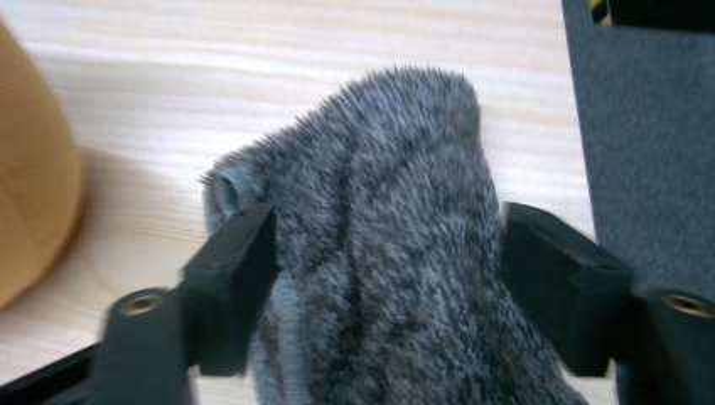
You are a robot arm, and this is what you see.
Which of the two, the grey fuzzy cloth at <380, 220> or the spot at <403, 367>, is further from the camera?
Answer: The grey fuzzy cloth at <380, 220>
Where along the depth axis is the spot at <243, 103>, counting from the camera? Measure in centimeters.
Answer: 18.7 centimeters
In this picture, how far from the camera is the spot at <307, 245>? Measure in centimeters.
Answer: 14.1 centimeters
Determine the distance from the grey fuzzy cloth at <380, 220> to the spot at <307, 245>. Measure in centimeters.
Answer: 3.0 centimeters
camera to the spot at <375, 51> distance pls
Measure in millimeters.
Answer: 200 millimeters
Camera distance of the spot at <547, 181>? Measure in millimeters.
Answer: 167 millimeters
